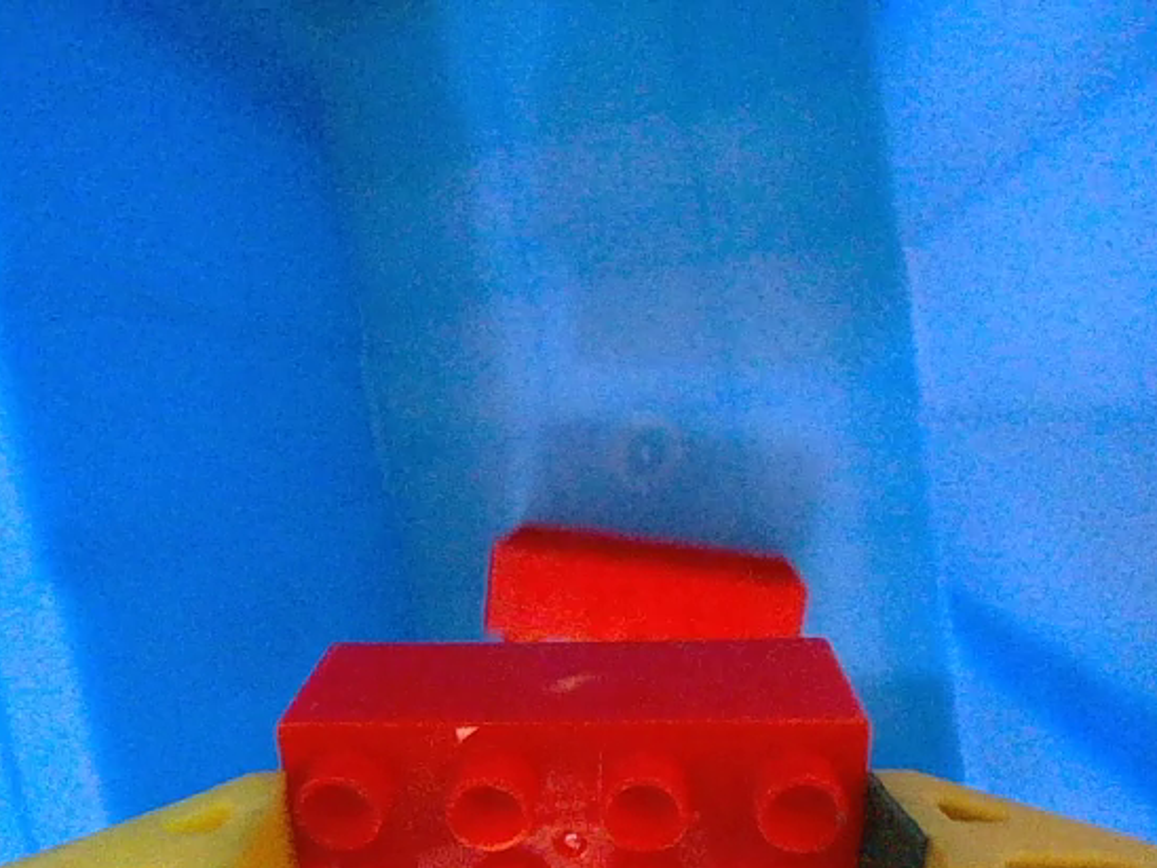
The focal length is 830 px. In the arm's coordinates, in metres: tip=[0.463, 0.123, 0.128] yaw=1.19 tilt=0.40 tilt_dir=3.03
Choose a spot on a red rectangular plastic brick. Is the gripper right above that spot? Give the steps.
Red rectangular plastic brick: at (575, 812)
Going straight down, the gripper lands at: (584, 822)
Offset right in the picture ≈ -0.001 m
Offset up in the picture ≈ 0.004 m
Picture right, in the arm's axes = (cos(yaw), sin(yaw)) = (cos(1.19), sin(1.19)) = (0.372, 0.928)
Picture up, in the arm's axes = (-sin(yaw), cos(yaw)) = (-0.928, 0.372)
Move = offset right · picture right + offset up · picture up = -0.001 · (0.372, 0.928) + 0.004 · (-0.928, 0.372) = (-0.004, 0.001) m
Target = tip + move = (0.463, 0.123) + (-0.004, 0.001) = (0.459, 0.124) m
Length of the move = √((-0.004)² + 0.001²) = 0.004 m
Lined up (within 0.02 m)? 0.004 < 0.02, so yes
